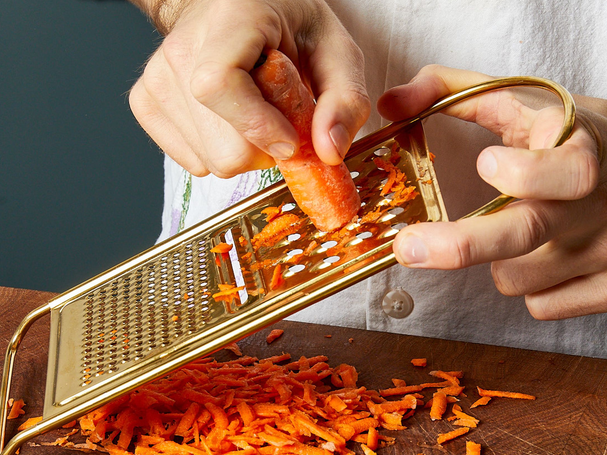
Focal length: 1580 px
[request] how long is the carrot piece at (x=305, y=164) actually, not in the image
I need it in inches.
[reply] 2.9 in.
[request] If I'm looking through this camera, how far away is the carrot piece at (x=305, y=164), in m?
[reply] 0.611 m.
